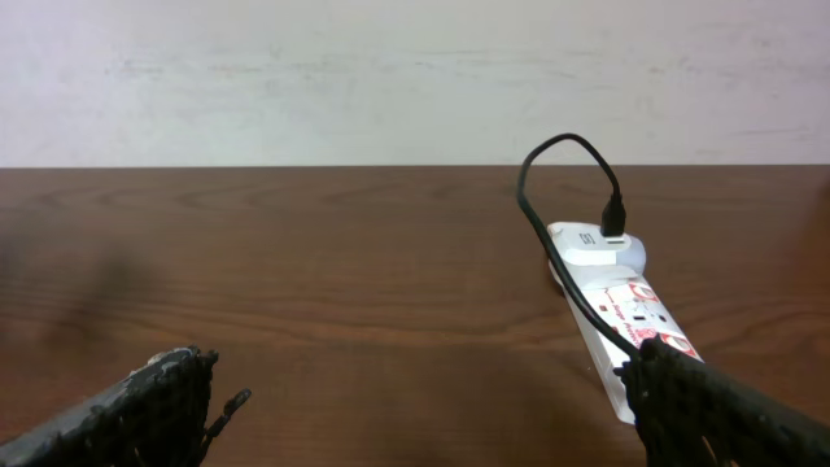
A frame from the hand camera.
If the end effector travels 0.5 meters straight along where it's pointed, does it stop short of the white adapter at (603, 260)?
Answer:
no
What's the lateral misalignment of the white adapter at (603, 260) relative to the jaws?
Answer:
right by 0.15 meters
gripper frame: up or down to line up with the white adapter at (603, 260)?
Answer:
down
